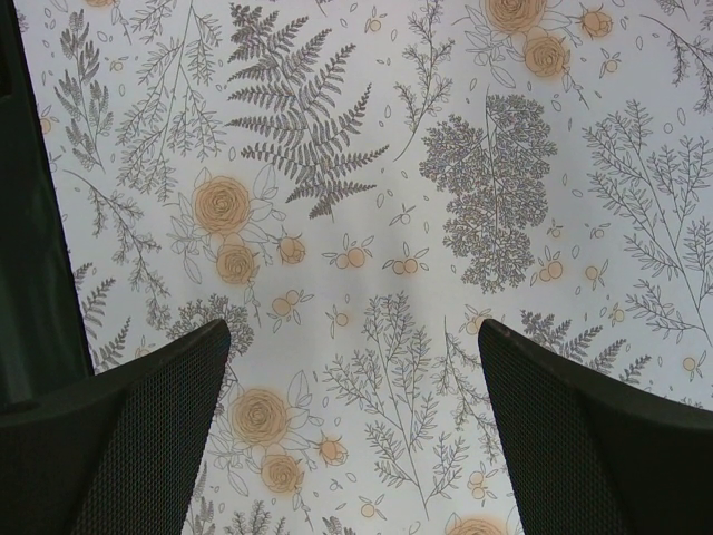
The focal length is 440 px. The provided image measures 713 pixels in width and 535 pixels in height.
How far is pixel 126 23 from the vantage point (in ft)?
0.98

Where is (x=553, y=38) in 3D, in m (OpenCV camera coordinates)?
(0.130, -0.155, 0.287)

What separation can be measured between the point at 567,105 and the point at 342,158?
153 millimetres

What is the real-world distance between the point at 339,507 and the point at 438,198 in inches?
8.67

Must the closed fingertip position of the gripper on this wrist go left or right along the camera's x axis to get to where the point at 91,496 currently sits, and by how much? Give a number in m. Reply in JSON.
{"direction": "left", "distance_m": 0.043}

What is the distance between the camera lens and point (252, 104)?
0.30 metres

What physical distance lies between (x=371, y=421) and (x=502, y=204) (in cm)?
17.0

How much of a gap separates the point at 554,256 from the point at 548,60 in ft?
0.43

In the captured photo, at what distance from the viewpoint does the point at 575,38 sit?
0.29m

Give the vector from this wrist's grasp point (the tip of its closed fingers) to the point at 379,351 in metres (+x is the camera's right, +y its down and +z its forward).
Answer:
(0.016, 0.034, 0.146)

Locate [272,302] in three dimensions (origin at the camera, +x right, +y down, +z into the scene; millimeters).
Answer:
(-57, 20, 298)

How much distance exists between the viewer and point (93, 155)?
30.1cm

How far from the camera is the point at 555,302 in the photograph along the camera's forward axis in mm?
290

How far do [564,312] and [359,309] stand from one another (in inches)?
5.37

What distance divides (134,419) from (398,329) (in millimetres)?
220

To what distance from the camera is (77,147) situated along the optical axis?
0.990 feet

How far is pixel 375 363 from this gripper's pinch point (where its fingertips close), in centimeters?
15.3

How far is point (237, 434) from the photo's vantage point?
30.0 cm

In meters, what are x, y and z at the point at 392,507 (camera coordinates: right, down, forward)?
(0.024, 0.160, 0.296)

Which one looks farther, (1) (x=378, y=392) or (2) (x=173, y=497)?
(1) (x=378, y=392)

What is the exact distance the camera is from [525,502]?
0.11 meters

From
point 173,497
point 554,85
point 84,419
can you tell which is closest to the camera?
point 84,419

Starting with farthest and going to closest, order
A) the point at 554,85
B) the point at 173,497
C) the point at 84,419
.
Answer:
the point at 554,85 > the point at 173,497 > the point at 84,419

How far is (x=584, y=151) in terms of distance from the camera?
0.942 feet

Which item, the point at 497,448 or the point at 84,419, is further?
the point at 497,448

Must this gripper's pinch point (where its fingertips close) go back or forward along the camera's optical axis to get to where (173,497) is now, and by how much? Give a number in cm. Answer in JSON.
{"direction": "back", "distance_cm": 4.5}
